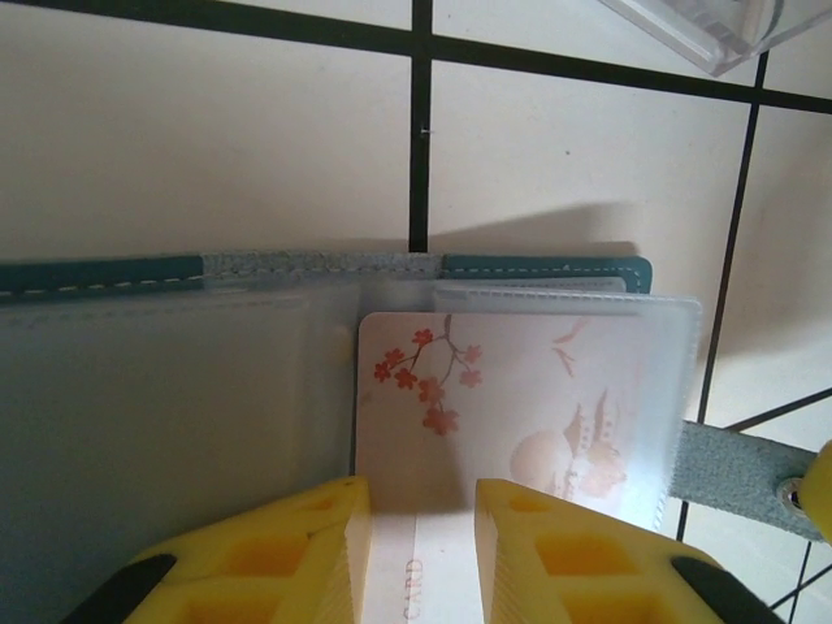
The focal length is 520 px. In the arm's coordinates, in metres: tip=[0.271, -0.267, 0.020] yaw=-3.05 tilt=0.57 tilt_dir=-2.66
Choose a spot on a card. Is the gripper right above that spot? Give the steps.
Card: pixel (524, 399)
Going straight down, the gripper lands at: (405, 486)
Gap right in the image ≈ 0.022 m
Gap up in the image ≈ 0.015 m
Image right, in the arm's axes = (cos(yaw), sin(yaw)) = (cos(-3.05), sin(-3.05)) = (-0.996, -0.091)
Image up, in the arm's axes = (-sin(yaw), cos(yaw)) = (0.091, -0.996)
Move = gap right × image right + gap up × image up = 0.022 × (-0.996, -0.091) + 0.015 × (0.091, -0.996) = (-0.021, -0.017) m
Goal = tip + move = (0.271, -0.267) + (-0.021, -0.017) = (0.250, -0.284) m
Distance to move = √((-0.021)² + (-0.017)²) = 0.027 m
Lined up (within 0.02 m)? 0.027 ≥ 0.02, so no
